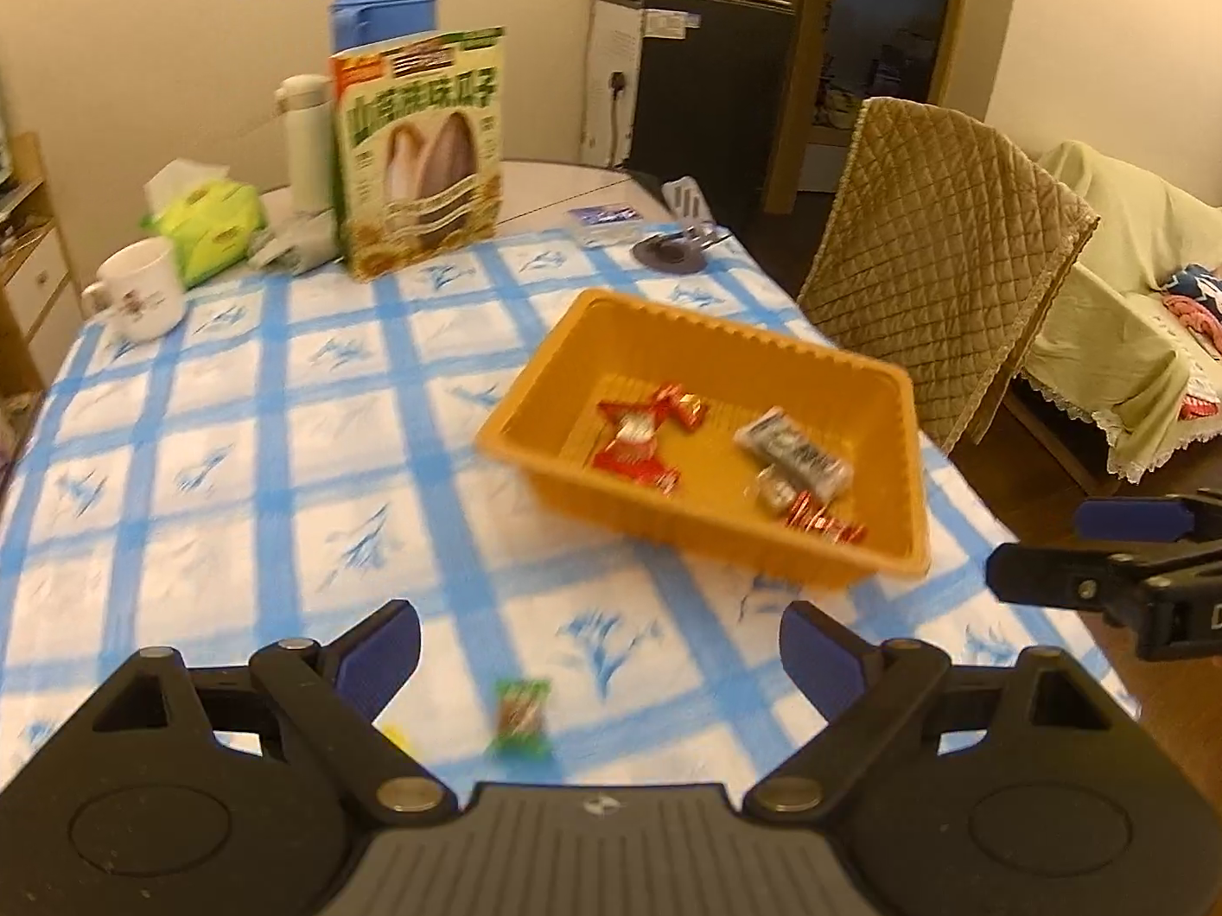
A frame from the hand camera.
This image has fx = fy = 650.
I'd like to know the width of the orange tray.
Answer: 27.1 cm.
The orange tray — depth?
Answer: 52.1 cm.
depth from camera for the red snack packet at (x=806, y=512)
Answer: 42.1 cm.
